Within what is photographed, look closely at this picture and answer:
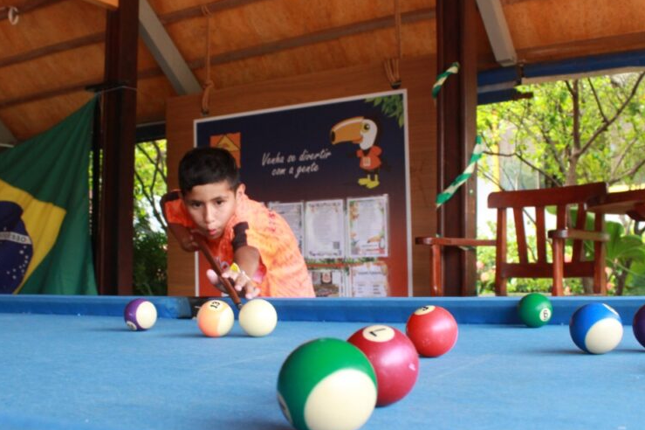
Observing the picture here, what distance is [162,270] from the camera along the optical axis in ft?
21.6

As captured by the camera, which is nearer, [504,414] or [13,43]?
[504,414]

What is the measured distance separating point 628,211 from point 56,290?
3566 millimetres

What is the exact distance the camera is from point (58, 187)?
5156 mm

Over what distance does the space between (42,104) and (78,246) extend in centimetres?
199

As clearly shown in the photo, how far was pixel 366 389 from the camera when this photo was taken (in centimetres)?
65

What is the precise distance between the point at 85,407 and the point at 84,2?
539cm

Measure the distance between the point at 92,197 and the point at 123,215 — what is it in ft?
1.23

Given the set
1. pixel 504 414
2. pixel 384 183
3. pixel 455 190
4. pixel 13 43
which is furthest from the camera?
pixel 13 43

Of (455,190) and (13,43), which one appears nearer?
(455,190)

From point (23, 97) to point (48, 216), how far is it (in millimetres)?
1731

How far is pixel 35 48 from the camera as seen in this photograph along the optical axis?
600 centimetres

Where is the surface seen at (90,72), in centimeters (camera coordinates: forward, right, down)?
(597, -186, -114)

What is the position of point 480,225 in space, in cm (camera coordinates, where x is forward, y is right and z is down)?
(889, 184, 13)

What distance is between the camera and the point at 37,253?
5213 millimetres

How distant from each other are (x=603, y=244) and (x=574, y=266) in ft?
0.57

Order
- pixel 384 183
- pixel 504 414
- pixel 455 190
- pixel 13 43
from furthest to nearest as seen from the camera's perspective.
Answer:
pixel 13 43 > pixel 384 183 > pixel 455 190 > pixel 504 414

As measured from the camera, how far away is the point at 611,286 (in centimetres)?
673

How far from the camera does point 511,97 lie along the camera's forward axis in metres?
4.97

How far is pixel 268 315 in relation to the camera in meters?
1.76

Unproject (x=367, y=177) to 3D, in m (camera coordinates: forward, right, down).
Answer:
(5.04, 0.30, -0.25)

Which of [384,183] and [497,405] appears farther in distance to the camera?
[384,183]

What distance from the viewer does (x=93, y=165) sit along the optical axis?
16.8 ft
